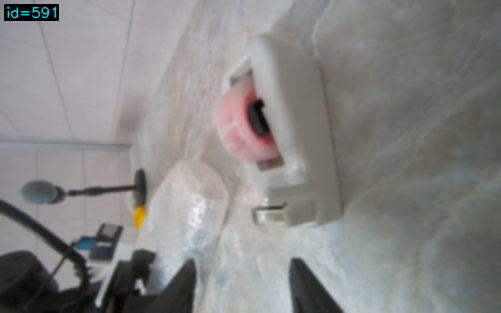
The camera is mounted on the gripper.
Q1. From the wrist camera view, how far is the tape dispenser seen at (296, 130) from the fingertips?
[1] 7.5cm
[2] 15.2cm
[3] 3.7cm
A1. 1

